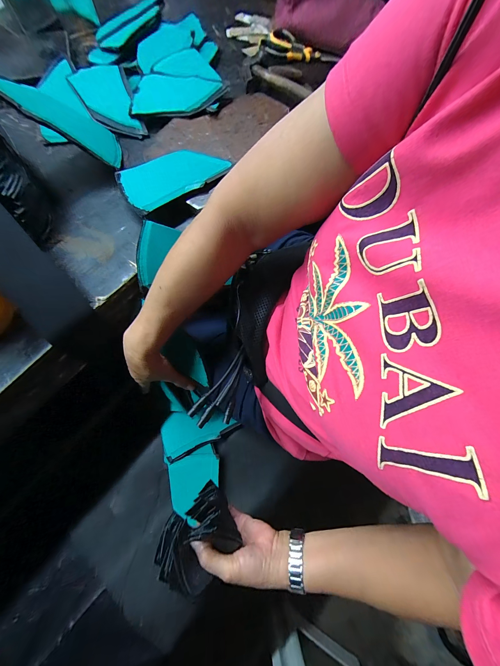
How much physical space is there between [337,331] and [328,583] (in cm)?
30.1

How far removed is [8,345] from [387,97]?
0.456 meters

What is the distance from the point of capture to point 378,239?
165 millimetres

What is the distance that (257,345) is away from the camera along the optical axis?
0.334 m

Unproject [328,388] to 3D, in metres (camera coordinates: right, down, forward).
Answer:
(0.062, 0.044, 0.193)

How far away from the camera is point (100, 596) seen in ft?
1.341

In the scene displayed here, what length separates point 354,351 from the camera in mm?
175

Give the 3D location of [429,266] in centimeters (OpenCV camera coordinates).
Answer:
(10.0, -3.7, 13.6)

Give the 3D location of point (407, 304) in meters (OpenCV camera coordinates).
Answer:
(0.097, -0.018, 0.151)

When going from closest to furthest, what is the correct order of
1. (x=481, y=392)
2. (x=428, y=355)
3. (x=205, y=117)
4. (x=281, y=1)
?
(x=481, y=392) < (x=428, y=355) < (x=205, y=117) < (x=281, y=1)

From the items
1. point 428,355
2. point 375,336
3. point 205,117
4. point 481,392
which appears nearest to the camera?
point 481,392

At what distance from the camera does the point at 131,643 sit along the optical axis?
39.4 centimetres

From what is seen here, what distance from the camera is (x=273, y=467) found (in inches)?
19.21

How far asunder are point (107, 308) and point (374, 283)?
34.0cm

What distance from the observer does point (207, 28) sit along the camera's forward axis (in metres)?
0.527

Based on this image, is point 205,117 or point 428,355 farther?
point 205,117

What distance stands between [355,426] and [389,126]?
0.198 m

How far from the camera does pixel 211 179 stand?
1.224 feet

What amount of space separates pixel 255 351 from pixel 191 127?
1.306 feet

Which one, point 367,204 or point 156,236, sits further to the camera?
point 156,236

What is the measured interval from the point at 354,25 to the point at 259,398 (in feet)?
2.336

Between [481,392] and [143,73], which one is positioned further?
[143,73]

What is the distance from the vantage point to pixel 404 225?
15.5 cm
